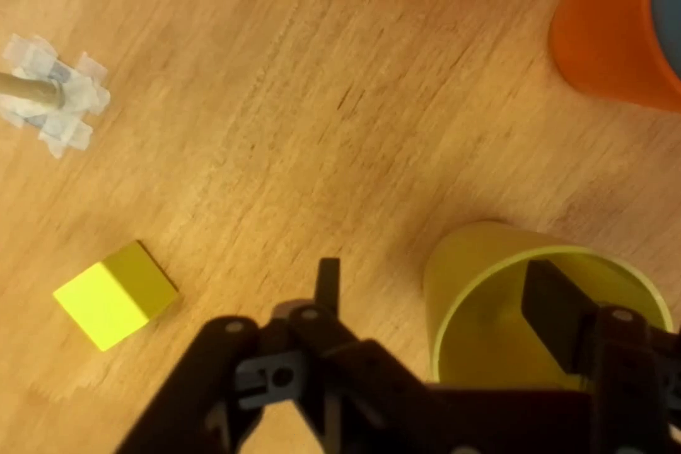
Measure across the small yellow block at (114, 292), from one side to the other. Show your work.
Physical size ≈ 3.4 cm
Edge pixels: (95, 263), (139, 329)
Size in the image = √((139 − 95)² + (329 − 263)²) = 79 px
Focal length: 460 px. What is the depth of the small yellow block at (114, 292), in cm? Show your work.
Depth = focal length × physical size ÷ size in the image = 460 × 3.4 ÷ 79 = 19.8 cm
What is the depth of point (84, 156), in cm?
21.5
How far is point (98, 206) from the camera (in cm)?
22.1
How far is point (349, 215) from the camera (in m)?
0.222
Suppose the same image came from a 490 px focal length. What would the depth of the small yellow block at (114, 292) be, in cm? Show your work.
Depth = focal length × physical size ÷ size in the image = 490 × 3.4 ÷ 79 = 21.1 cm
